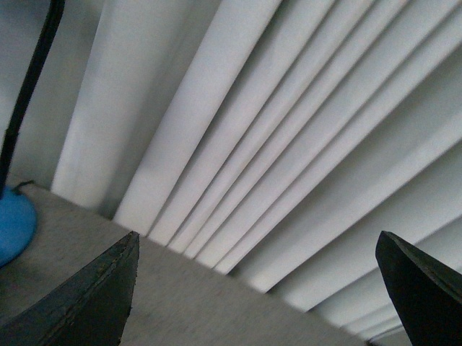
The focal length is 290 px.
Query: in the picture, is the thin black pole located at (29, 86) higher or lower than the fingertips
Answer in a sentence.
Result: In the picture, the thin black pole located at (29, 86) appears higher than the fingertips.
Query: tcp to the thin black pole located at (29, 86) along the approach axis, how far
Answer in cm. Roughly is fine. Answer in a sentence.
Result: Along the gripper's pointing direction, the thin black pole located at (29, 86) lies ahead of the fingertips by 19 cm.
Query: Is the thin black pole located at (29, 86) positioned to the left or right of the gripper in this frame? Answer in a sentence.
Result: The thin black pole located at (29, 86) is positioned to the gripper's left.
